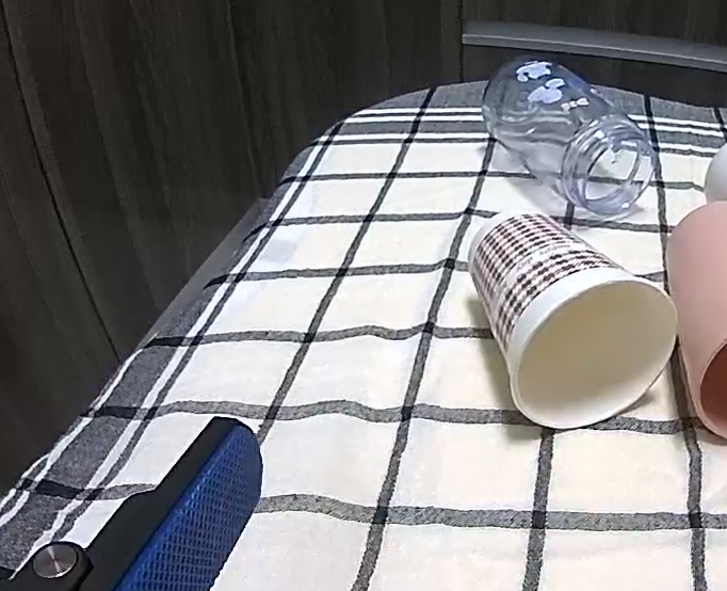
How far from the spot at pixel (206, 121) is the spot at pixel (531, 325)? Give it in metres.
That's roughly 0.862 metres.

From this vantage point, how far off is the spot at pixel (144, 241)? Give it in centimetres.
It's about 90.2 centimetres away.

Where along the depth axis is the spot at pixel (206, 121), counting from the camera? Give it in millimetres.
It's roughly 987 millimetres from the lens.

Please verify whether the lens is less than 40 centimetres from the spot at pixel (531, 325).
Yes.

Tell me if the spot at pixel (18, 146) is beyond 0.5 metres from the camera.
Yes.

